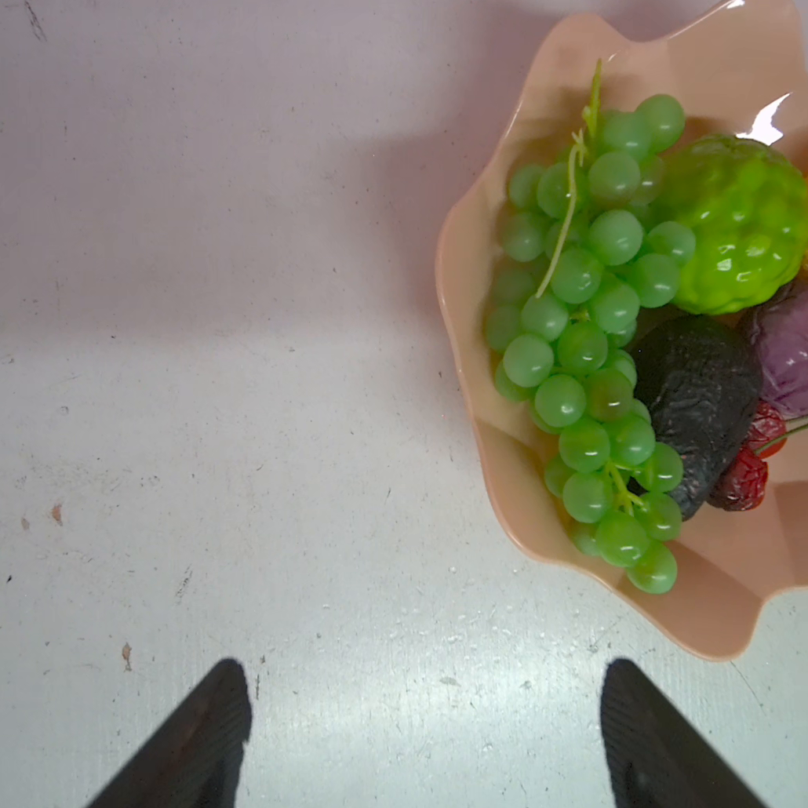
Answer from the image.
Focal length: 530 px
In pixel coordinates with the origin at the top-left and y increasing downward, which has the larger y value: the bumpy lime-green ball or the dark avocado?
The dark avocado.

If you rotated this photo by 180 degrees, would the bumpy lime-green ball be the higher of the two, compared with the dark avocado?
No.

